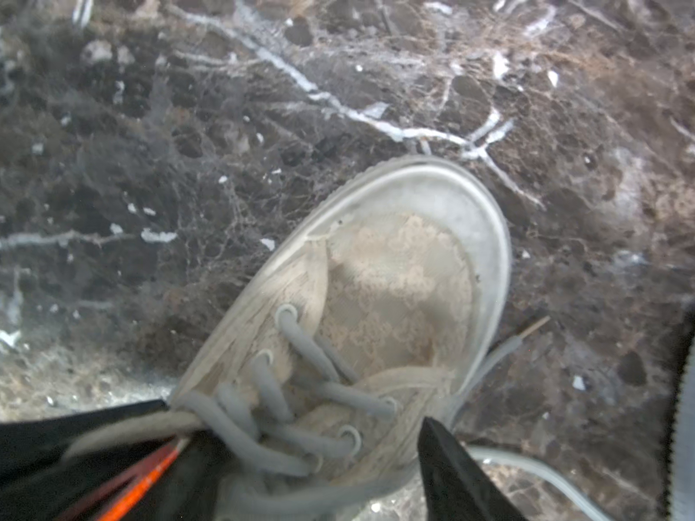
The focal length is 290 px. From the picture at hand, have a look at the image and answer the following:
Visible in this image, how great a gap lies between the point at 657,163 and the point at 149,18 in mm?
295

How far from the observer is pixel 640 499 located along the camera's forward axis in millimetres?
165

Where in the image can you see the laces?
(266,433)

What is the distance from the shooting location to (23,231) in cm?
13.7

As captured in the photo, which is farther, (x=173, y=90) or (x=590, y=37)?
(x=590, y=37)

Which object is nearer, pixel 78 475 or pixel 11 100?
pixel 78 475

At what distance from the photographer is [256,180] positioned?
0.155 meters

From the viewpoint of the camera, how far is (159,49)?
155mm

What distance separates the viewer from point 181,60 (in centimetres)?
15.6

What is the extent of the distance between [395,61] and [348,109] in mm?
38

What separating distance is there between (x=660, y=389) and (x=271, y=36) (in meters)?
0.277

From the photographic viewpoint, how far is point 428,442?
0.089m

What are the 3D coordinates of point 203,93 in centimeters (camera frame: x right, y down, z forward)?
(-8.0, -8.6, 15.6)

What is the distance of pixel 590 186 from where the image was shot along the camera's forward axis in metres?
0.178

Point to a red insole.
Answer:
[129, 499]

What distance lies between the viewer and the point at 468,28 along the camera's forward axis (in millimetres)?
178

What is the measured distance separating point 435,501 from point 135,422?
8.6 cm

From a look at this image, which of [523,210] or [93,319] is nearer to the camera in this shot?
[93,319]

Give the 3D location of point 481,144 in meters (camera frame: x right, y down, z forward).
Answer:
(0.073, -0.060, 0.173)
